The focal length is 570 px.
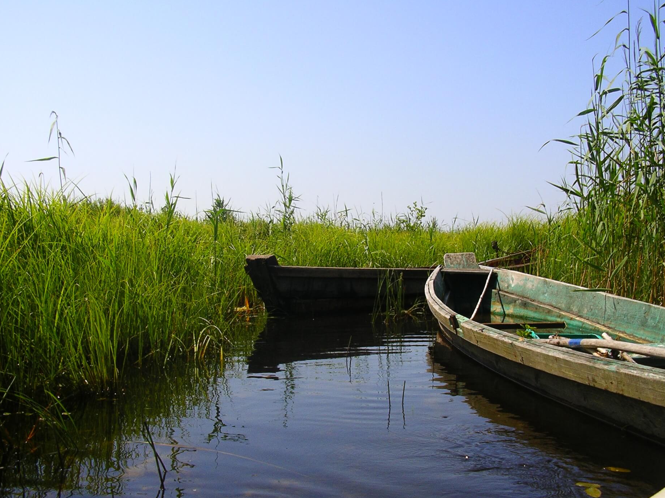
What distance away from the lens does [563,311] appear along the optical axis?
17.6 feet

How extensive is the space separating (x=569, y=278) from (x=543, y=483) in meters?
3.73

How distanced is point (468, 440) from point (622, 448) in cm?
80

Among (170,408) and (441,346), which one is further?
(441,346)

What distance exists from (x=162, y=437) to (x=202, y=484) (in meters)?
0.66

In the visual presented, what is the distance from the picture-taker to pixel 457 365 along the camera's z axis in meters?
5.12

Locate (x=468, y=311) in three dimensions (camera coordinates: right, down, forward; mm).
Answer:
(1710, 787, 7154)

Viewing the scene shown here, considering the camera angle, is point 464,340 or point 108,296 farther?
point 464,340

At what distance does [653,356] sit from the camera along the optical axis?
3240 mm

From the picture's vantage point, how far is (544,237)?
368 inches

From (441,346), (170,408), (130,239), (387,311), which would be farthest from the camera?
(387,311)

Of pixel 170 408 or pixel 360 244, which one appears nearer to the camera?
pixel 170 408

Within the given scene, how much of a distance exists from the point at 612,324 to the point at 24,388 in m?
4.31

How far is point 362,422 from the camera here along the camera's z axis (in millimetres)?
3487

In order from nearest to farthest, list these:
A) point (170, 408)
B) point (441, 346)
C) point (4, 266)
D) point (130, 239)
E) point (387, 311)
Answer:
point (4, 266) < point (170, 408) < point (130, 239) < point (441, 346) < point (387, 311)

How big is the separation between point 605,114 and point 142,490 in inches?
183

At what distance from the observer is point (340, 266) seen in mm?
8611

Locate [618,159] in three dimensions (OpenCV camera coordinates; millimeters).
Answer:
(2379, -740, 4759)

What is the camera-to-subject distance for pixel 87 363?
3.61 metres

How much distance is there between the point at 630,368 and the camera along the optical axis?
9.07ft

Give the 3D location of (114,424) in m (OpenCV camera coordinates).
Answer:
(-1.27, 1.02, 3.25)

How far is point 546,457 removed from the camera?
9.71ft

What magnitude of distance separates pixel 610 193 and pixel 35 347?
4.44 m
